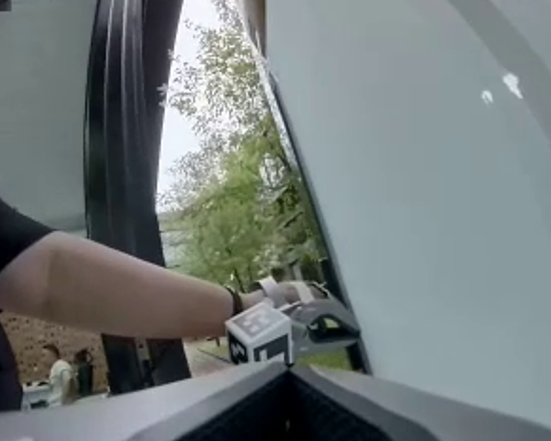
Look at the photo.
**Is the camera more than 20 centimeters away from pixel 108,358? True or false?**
true

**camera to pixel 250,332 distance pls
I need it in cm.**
33.0 centimeters

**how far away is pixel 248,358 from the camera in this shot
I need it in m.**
0.316 meters

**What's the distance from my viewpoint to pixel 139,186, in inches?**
20.1 inches

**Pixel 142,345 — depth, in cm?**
40.9 centimeters

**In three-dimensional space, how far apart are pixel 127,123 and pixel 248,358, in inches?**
19.6 inches

